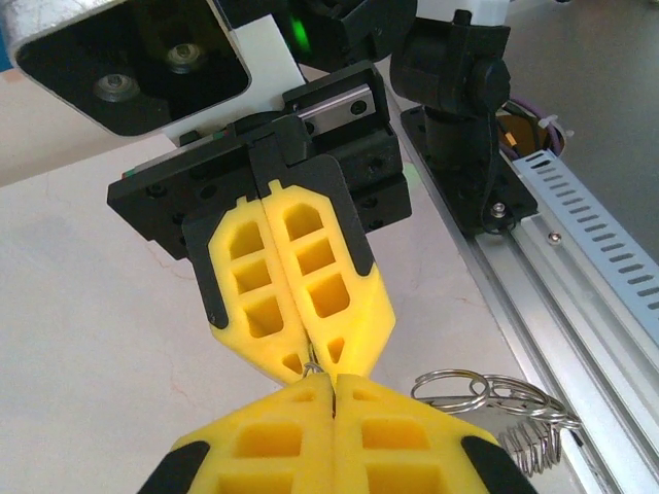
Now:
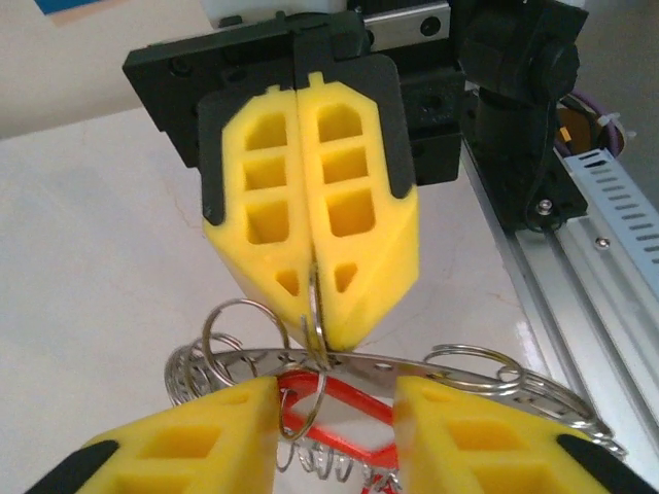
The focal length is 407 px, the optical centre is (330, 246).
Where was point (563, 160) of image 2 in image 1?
[511, 163]
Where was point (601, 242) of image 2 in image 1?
[553, 237]
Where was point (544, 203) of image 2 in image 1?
[497, 206]
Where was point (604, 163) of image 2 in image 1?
[549, 162]
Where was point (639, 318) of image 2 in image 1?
[595, 304]
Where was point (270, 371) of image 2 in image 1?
moved
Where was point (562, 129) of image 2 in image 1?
[507, 134]
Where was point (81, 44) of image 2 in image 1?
[38, 98]
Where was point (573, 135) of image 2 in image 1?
[517, 139]
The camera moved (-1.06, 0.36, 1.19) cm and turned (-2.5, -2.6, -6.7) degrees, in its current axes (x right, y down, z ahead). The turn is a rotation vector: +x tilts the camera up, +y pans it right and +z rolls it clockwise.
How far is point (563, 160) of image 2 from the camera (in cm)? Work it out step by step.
Match in image 1: (511, 163)
Lens distortion: small
Corrected for the turn = (511, 163) rotated by (2.5, 2.6, 6.7) degrees = (545, 166)
Disparity in x = 545 - 563 = -18 px
Pixels from centre = 545 - 330 = 215 px
Depth = (focal length * move right - pixels from centre * move ahead) / disparity = (407 * (-1.06) - 215 * 1.19) / (-18) = (-431.42 - 255.85) / (-18) = -687.27 / (-18) = 38.2 cm
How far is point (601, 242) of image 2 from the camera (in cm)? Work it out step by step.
Match in image 1: (553, 237)
Lens distortion: small
Corrected for the turn = (553, 237) rotated by (2.5, 2.6, 6.7) degrees = (578, 247)
Disparity in x = 578 - 601 = -23 px
Pixels from centre = 578 - 330 = 248 px
Depth = (focal length * move right - pixels from centre * move ahead) / disparity = (407 * (-1.06) - 248 * 1.19) / (-23) = (-431.42 - 295.12) / (-23) = -726.54 / (-23) = 31.6 cm
